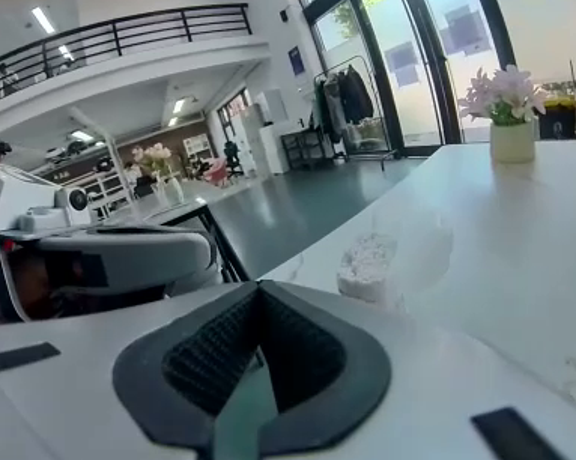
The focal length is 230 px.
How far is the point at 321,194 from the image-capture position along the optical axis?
9.180ft

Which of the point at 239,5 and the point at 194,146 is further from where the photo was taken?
the point at 194,146

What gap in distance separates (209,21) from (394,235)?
4.97 metres

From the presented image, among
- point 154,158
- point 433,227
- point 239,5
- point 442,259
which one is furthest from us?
point 239,5

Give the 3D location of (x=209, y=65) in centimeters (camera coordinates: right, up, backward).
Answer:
(-133.5, 281.8, -309.8)

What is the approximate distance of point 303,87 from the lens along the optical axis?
341.2 centimetres

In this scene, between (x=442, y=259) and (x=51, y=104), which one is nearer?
(x=442, y=259)

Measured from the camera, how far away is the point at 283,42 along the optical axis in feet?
10.26

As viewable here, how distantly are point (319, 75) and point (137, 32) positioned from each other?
333.5 cm

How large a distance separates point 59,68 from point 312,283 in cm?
487.9

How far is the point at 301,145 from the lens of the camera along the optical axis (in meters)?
3.93

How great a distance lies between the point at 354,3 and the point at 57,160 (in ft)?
16.91

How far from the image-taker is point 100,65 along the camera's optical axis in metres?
2.14

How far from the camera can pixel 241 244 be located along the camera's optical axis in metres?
2.24

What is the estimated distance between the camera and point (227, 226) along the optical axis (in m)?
2.73

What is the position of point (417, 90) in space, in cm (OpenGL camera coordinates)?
(172.2, 166.5, -237.7)

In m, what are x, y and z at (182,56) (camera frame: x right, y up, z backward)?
(-1.746, 2.845, -2.803)

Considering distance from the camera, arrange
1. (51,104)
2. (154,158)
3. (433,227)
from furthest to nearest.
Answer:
(51,104) > (154,158) > (433,227)

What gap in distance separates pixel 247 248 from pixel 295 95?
120.20 inches

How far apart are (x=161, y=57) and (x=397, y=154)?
4.03 m

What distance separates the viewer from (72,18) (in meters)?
1.81

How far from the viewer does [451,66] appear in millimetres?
1883

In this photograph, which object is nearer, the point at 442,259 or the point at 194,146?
the point at 442,259
